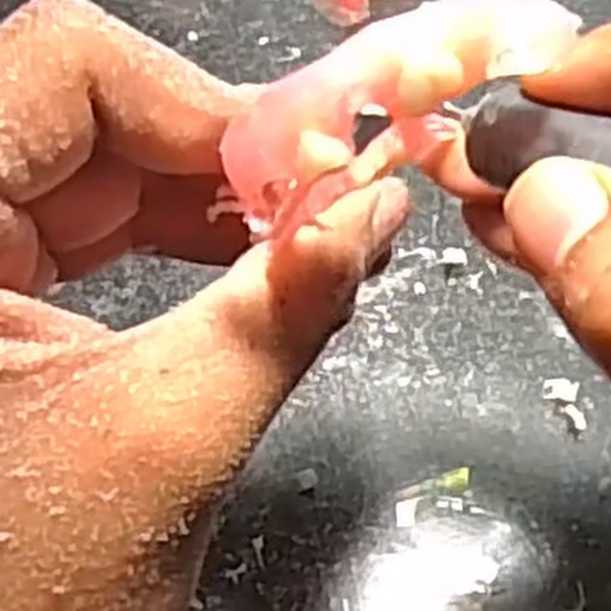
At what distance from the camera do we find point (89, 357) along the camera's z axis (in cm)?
15.1

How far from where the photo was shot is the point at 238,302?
0.161 metres

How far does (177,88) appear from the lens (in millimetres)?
155

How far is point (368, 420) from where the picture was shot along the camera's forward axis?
10.24 inches

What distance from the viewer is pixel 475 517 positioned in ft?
0.797

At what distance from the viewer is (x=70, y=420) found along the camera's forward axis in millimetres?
148

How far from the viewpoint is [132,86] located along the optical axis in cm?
15.1

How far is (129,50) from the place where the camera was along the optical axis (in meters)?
0.151

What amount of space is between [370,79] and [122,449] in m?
0.061

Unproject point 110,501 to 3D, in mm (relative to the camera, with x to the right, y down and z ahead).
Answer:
(-26, 27, 147)

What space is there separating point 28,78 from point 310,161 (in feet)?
0.129

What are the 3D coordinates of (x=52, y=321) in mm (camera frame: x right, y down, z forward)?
(-35, 2, 152)

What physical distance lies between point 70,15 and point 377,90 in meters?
0.044

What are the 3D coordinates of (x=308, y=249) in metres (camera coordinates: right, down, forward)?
(0.001, -0.009, 0.167)

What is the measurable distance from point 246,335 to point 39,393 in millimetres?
31

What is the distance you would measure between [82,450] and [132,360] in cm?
1.4

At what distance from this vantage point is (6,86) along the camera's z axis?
5.62 inches

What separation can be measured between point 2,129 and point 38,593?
6.2 centimetres
